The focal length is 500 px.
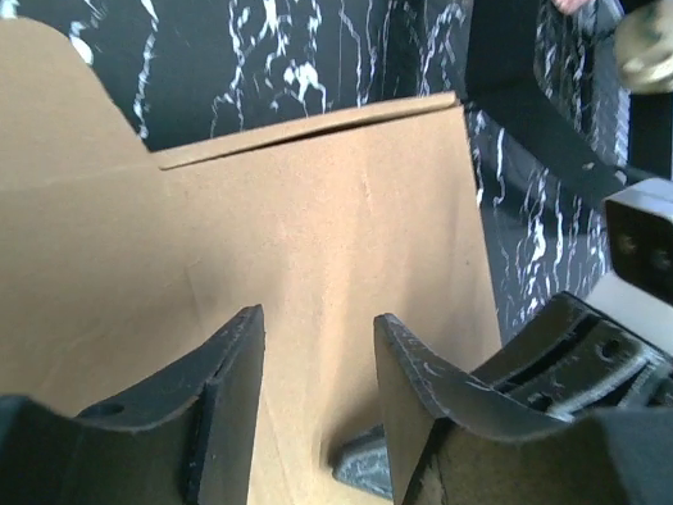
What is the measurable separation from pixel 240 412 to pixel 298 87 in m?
0.20

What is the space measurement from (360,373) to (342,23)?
0.20 m

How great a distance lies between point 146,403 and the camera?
2.99 inches

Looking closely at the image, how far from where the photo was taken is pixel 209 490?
3.09 inches

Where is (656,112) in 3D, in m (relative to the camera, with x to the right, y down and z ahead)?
(0.400, -0.175, 0.626)

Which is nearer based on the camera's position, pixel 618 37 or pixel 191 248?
pixel 191 248

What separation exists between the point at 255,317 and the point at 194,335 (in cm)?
3.2

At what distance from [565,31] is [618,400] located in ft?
1.64

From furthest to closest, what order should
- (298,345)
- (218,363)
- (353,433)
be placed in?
1. (353,433)
2. (298,345)
3. (218,363)

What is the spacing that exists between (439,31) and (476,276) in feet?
0.65

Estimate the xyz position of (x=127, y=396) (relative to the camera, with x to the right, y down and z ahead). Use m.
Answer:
(-0.033, 0.023, 0.079)

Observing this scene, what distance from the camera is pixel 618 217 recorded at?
0.20 meters

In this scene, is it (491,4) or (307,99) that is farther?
(491,4)

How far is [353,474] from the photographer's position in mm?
186

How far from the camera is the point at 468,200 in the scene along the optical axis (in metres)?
0.27

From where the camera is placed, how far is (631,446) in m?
0.03

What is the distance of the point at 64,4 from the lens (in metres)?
0.18

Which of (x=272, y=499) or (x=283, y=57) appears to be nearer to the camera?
(x=272, y=499)

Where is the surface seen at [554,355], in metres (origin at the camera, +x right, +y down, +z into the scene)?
(0.087, 0.041, 0.200)

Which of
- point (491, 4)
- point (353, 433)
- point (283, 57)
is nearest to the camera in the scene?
point (353, 433)

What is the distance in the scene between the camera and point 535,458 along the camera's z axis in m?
0.04

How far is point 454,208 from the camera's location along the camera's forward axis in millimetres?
258

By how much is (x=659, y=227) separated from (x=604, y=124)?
0.53 metres
